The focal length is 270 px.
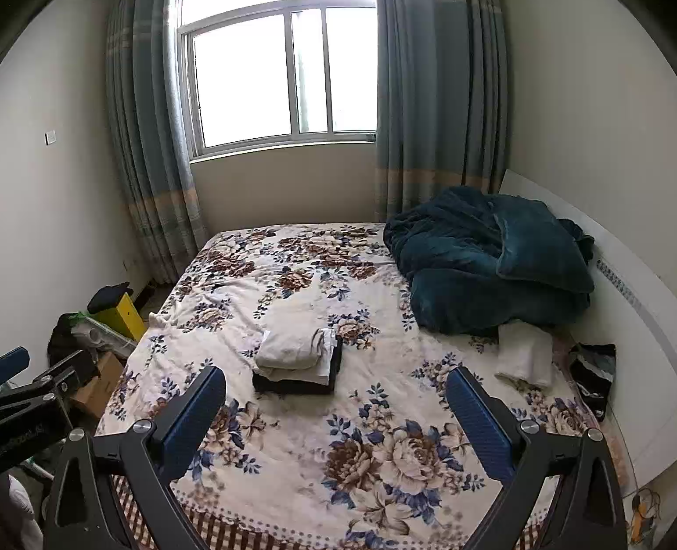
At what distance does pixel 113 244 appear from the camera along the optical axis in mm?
1907

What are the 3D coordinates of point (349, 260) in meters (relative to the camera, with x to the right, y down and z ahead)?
(0.061, -0.080, 1.538)

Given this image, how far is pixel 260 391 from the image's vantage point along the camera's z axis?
890mm

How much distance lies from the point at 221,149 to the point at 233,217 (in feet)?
2.223

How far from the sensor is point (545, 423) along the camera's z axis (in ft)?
1.976

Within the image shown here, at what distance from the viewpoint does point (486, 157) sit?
168.1 cm

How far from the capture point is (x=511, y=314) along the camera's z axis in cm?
93.2

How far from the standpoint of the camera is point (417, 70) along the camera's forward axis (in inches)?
59.95

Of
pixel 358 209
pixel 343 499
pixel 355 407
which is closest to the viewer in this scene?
pixel 343 499

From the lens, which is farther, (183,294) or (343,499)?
(183,294)

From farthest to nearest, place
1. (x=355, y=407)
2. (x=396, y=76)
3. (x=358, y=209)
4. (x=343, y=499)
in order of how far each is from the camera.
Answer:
(x=358, y=209) → (x=396, y=76) → (x=355, y=407) → (x=343, y=499)

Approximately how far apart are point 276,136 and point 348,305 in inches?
69.16

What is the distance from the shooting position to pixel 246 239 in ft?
6.377

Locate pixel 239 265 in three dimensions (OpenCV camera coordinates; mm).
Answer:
(-630, -66, 1639)

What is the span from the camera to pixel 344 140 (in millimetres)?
2066

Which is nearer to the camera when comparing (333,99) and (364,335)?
(364,335)

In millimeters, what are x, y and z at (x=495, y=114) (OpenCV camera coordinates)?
(1137, -1179, 1463)

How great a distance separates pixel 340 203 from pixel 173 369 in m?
1.789

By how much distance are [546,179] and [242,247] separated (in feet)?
6.707

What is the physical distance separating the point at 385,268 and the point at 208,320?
959 mm

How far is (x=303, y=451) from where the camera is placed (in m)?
0.693

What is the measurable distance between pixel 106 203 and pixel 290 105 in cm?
192.0

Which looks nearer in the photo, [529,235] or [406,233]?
[529,235]
